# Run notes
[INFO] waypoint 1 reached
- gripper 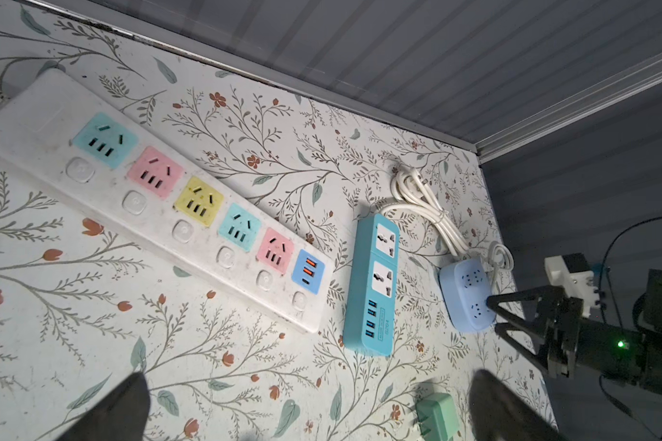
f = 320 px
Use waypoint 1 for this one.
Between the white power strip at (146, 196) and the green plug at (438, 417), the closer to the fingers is the white power strip.
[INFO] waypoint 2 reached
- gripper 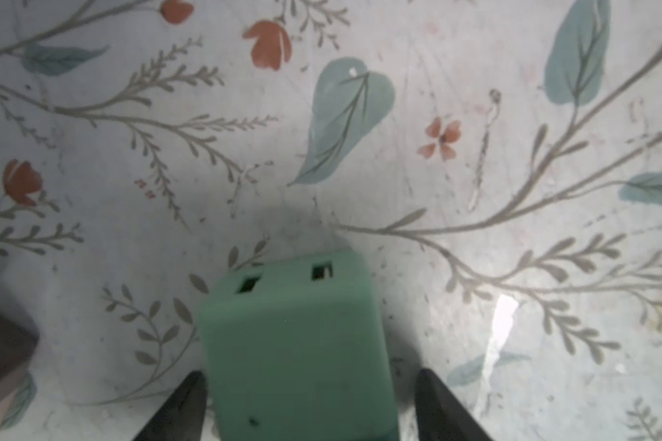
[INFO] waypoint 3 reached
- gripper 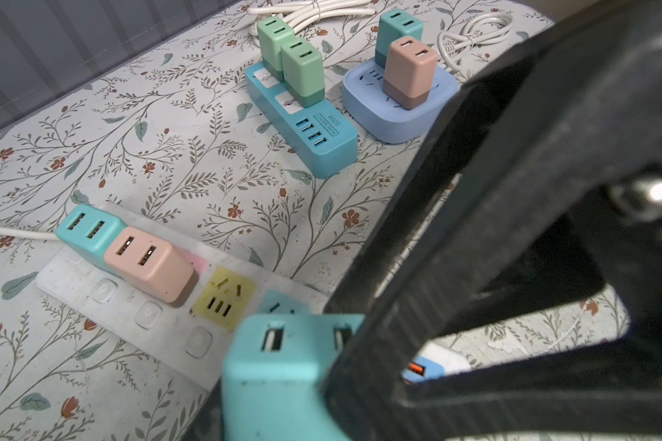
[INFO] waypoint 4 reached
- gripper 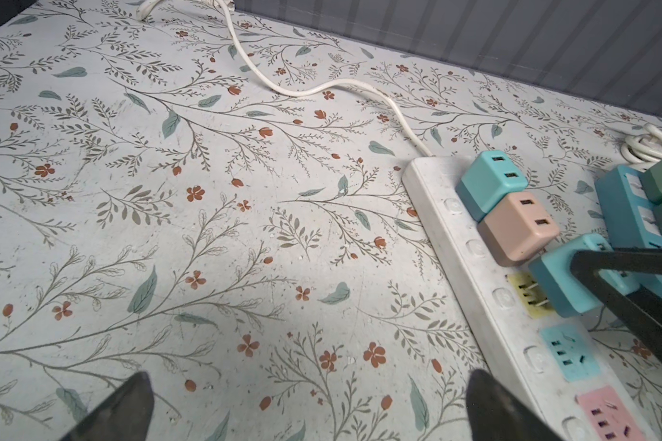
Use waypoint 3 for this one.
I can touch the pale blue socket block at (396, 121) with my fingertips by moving 85 mm right, 17 mm up and 240 mm forward.
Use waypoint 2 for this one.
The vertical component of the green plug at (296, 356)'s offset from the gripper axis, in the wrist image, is 31 mm up.
